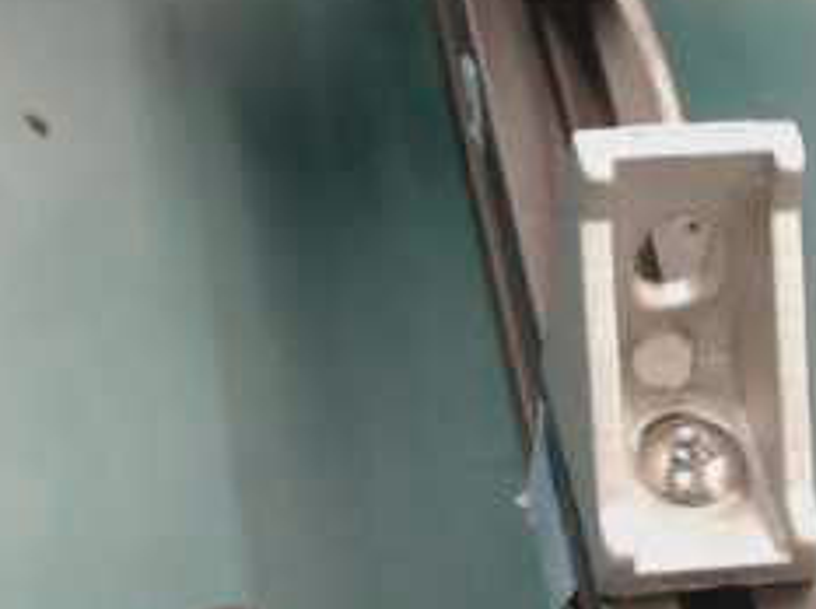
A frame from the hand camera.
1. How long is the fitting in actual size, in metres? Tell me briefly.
About 0.037 m.
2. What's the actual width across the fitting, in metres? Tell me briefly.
Just about 0.022 m.
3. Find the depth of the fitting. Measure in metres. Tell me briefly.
Approximately 0.194 m.
